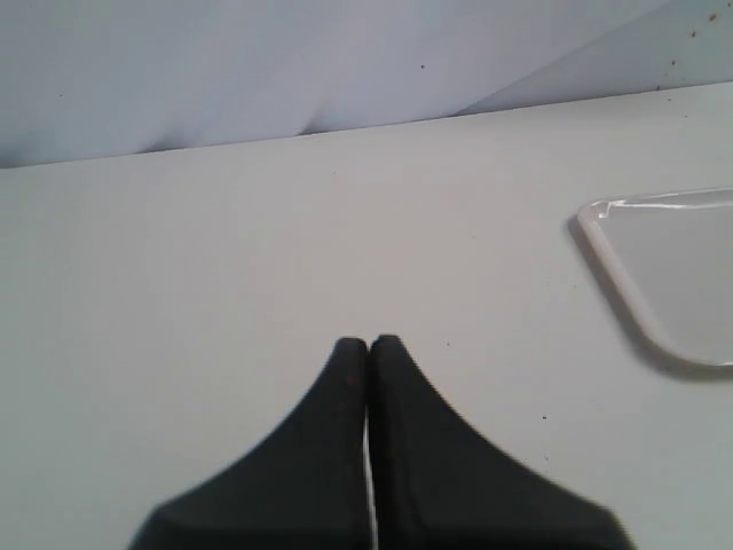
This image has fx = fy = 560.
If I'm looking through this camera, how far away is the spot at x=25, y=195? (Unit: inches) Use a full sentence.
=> Looking through the camera, the spot at x=25, y=195 is about 28.0 inches away.
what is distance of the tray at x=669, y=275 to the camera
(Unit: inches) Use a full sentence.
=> The range from the camera to the tray at x=669, y=275 is 16.8 inches.
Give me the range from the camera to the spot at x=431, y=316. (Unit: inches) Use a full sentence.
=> The distance between the lens and the spot at x=431, y=316 is 16.3 inches.
